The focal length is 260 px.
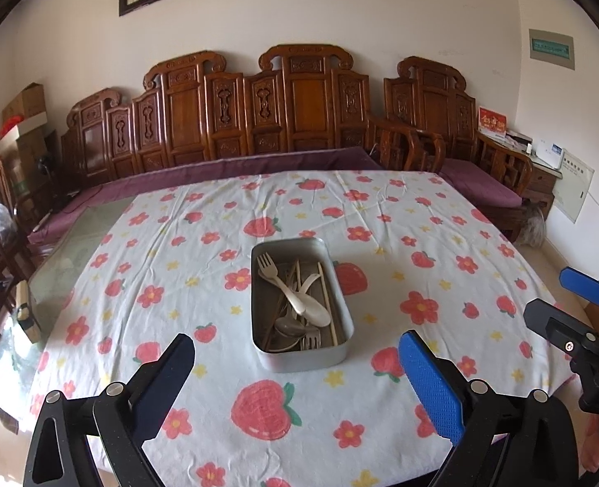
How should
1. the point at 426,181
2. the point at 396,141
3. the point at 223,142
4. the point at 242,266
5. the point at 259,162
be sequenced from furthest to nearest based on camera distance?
the point at 223,142 > the point at 259,162 > the point at 396,141 > the point at 426,181 > the point at 242,266

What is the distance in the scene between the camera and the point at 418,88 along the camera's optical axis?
48.07 inches

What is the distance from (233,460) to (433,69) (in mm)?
1885

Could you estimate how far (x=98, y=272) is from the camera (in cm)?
44.9

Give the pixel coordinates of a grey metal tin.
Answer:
(341,312)

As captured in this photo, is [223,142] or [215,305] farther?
[223,142]

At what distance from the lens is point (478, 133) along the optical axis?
4.244 feet

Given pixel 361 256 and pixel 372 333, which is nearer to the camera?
pixel 372 333

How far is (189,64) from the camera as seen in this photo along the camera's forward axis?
3.554ft

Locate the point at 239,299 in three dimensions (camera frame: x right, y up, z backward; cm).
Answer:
(-9.7, -8.9, -39.6)

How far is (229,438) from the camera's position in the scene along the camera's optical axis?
0.725 ft

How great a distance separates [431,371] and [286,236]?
46.0 cm

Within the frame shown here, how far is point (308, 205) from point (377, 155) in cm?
79.8

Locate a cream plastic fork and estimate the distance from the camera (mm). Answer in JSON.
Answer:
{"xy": [274, 277], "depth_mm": 407}

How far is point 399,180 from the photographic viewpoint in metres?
0.770

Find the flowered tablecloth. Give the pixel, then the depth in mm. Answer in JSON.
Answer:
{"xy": [421, 238], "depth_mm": 515}

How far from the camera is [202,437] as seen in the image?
0.218 metres

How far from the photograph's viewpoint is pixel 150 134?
1238 mm

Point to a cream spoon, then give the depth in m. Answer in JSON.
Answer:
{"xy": [314, 310], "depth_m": 0.342}

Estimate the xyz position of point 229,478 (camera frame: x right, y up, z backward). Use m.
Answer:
(-0.077, -0.252, -0.180)

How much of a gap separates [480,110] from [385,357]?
1.857 meters
